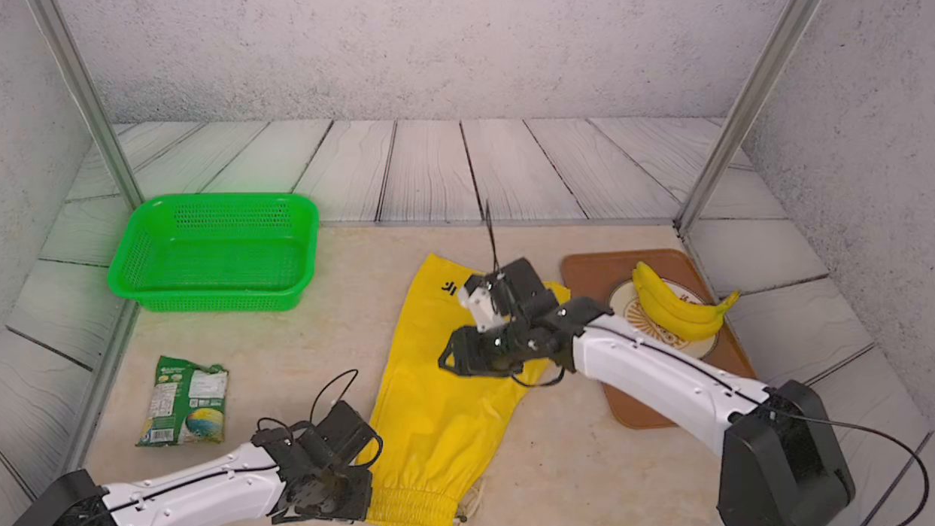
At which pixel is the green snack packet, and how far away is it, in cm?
(189, 402), 93.6 cm
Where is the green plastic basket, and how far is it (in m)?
(173, 252), 1.180 m
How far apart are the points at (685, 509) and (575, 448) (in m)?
0.172
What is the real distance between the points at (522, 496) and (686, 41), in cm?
79.7
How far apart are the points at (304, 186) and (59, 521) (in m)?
0.847
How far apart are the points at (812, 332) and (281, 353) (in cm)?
88.0
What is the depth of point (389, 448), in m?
0.880
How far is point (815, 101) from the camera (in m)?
0.898
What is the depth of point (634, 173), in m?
1.178
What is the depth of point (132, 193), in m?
1.177
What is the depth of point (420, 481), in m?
0.826
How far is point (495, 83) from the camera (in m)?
1.022
